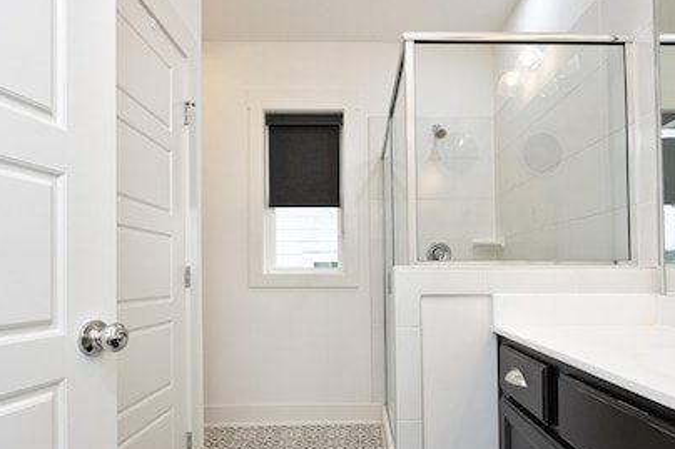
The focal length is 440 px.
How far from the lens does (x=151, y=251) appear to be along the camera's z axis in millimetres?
1741

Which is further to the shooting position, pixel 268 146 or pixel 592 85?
pixel 268 146

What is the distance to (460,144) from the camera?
193 cm

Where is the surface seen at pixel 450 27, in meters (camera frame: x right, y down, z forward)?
(0.77, -1.29, 2.98)

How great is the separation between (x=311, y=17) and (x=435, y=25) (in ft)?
2.61

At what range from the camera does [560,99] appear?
1725 millimetres

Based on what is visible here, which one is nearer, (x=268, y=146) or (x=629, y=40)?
(x=629, y=40)

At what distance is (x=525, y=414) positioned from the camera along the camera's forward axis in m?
1.07

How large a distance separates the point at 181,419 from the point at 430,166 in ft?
4.91

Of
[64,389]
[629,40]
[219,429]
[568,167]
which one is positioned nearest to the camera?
[64,389]

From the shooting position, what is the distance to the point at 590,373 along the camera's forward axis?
28.7 inches

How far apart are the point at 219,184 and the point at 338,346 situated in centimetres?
137

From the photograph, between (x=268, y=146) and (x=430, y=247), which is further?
(x=268, y=146)

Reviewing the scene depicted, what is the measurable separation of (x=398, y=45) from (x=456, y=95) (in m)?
1.54

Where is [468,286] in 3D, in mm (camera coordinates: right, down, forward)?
(424, 199, 1348)

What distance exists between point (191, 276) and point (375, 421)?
5.42ft

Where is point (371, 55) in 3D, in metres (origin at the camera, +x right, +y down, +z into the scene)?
(0.27, -1.16, 3.19)

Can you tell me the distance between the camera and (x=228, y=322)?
3.08m

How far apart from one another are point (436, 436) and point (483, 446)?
0.51ft

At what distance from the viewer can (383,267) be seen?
306cm

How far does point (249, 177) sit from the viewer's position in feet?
10.4

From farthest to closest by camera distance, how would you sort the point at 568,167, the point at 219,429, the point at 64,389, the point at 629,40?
the point at 219,429, the point at 568,167, the point at 629,40, the point at 64,389

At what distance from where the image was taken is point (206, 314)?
10.1ft
